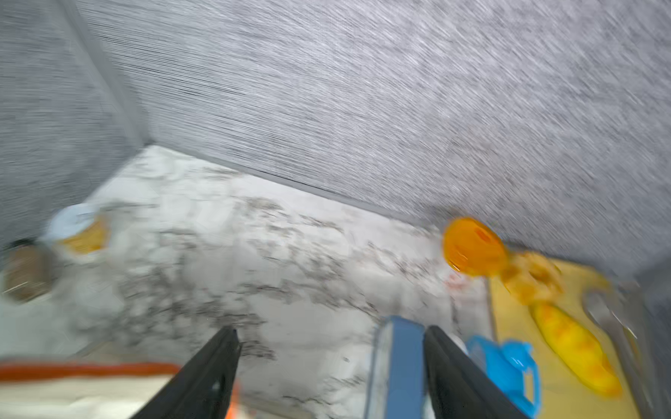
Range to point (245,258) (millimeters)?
About 511mm.
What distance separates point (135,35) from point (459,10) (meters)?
Roughly 0.568m.
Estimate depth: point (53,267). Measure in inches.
19.1in, roughly.
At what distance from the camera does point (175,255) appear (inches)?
Depth: 20.0in.
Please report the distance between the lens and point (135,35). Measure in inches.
Maybe 18.5in.
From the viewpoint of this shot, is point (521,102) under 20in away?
Yep.
